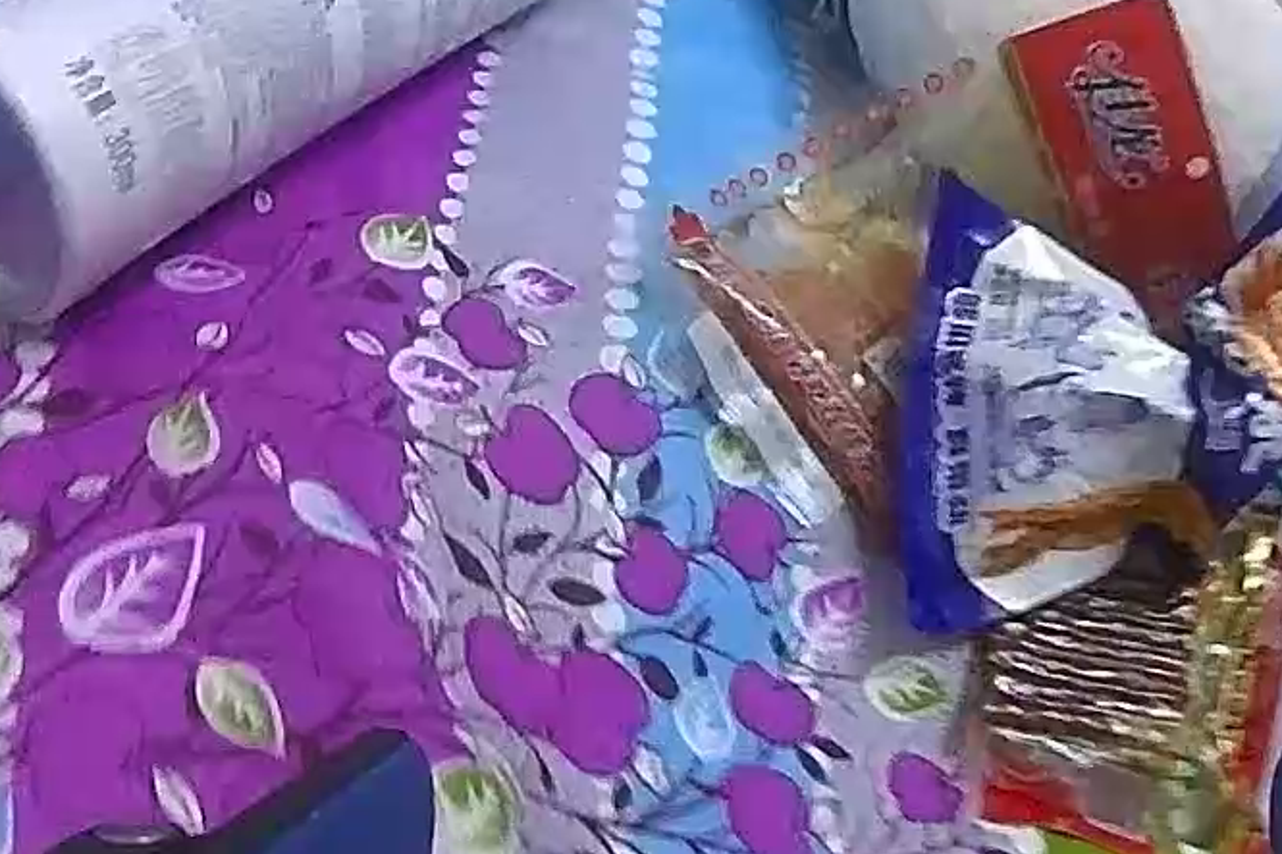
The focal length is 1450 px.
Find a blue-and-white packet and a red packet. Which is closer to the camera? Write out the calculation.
Blue-and-white packet: pixel (1028, 417), depth: about 33.1 cm
Red packet: pixel (1122, 130), depth: about 37.9 cm
Compare the depths: 33.1 < 37.9
Closer to the camera: blue-and-white packet
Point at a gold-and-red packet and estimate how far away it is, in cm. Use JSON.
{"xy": [1144, 689], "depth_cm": 33.6}
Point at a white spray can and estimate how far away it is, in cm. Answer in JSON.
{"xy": [245, 53], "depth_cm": 25.9}
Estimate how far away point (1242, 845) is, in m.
0.327
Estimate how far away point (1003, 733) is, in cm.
32.0
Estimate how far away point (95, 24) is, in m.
0.231
